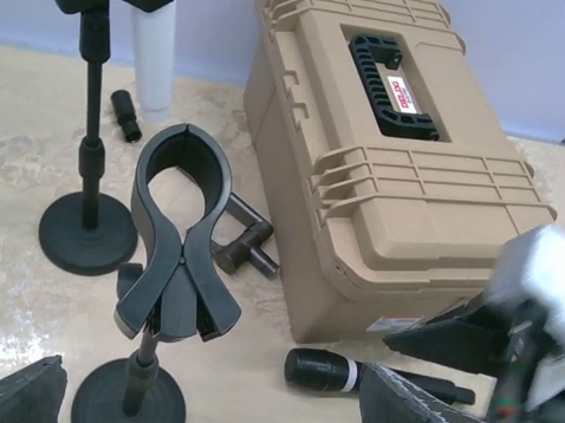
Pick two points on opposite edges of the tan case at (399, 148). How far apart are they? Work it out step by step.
Real size ≈ 27.9 cm
Endpoints: (262, 178), (500, 127)
Size in the image = √((500 − 262)² + (178 − 127)²) = 243 px
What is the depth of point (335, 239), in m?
0.43
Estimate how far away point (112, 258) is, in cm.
56.4
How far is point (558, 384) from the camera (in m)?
0.24
